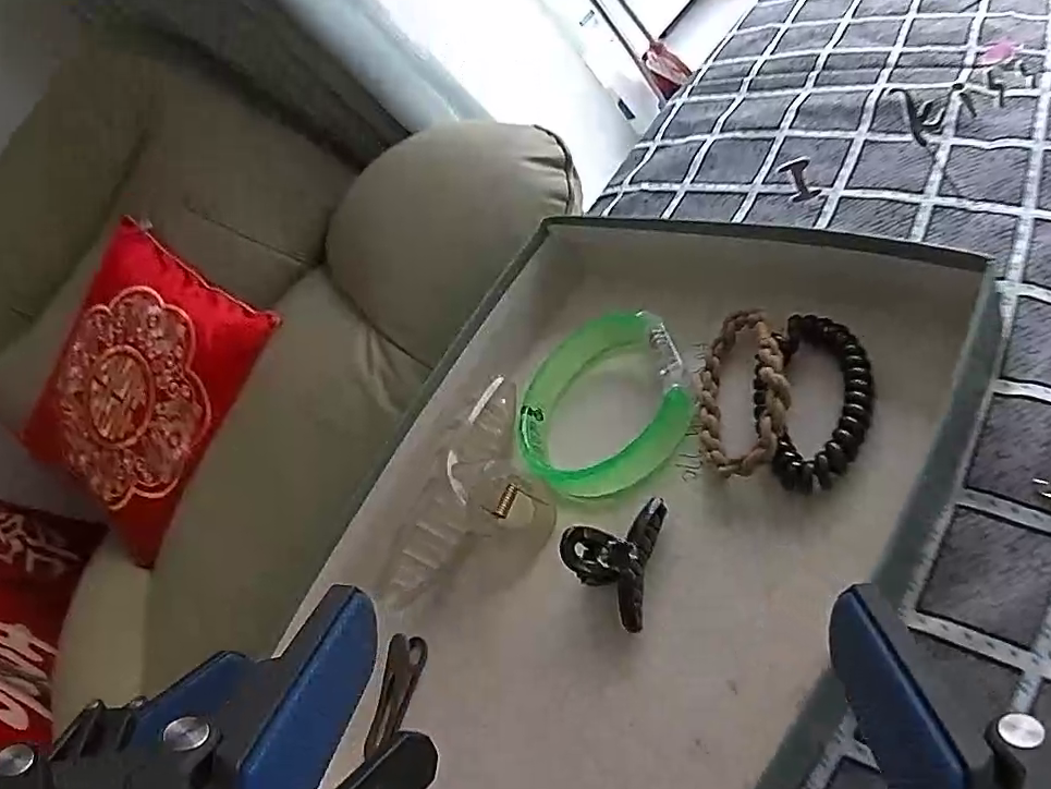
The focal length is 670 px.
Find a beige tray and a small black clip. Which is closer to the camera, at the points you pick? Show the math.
Beige tray: pixel (615, 773), depth ≈ 18.5 cm
Small black clip: pixel (597, 557), depth ≈ 21.4 cm
Compare the depths: 18.5 < 21.4
Closer to the camera: beige tray
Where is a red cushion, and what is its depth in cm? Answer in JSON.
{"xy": [161, 350], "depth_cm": 78.2}
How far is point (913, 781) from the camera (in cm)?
7.5
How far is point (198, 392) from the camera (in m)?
0.782
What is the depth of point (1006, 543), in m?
0.161
